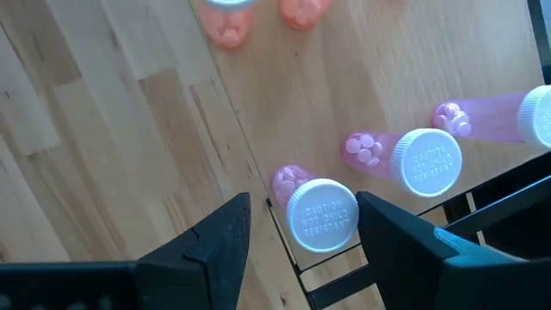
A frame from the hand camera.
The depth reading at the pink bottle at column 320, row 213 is 9.8cm.
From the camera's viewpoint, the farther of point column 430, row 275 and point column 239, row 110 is point column 239, row 110.
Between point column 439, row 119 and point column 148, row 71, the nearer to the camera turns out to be point column 439, row 119.
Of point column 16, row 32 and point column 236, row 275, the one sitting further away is point column 16, row 32.
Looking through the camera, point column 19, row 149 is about 26.3cm away.
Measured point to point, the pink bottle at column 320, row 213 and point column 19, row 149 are 31.2cm apart.
